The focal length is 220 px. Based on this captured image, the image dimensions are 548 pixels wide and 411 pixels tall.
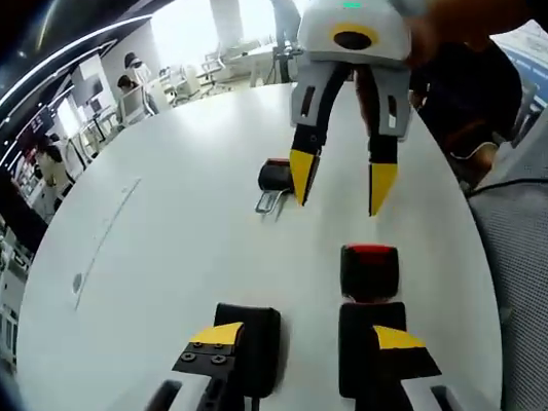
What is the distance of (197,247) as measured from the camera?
0.819 ft

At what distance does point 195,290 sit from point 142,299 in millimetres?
82

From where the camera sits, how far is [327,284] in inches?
7.43

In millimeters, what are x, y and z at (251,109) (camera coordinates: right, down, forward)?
(-61, -235, 500)

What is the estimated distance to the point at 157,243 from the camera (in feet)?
0.885

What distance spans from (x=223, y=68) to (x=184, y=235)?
4.076 meters

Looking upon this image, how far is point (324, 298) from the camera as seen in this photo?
0.180 metres

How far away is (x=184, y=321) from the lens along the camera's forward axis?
0.190m

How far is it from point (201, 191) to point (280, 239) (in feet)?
0.516

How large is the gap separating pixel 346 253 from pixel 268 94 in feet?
1.750

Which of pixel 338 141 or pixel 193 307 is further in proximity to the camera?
pixel 338 141

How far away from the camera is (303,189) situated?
0.647 ft

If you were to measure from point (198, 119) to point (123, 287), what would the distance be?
45.1 cm

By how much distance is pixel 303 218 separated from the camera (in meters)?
0.246

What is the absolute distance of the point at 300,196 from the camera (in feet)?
0.661

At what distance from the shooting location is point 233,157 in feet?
1.184

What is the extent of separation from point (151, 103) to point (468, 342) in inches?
132.47

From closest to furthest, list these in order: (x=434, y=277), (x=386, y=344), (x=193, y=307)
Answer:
1. (x=386, y=344)
2. (x=434, y=277)
3. (x=193, y=307)

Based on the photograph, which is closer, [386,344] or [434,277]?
[386,344]

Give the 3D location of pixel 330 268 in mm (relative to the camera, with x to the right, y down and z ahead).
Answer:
(54, 61, 199)

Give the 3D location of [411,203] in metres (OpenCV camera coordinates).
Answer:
(0.166, -0.005, 0.228)

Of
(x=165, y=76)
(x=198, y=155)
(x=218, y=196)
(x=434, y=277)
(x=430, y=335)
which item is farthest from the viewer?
(x=165, y=76)

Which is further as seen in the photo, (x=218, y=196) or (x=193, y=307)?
(x=218, y=196)
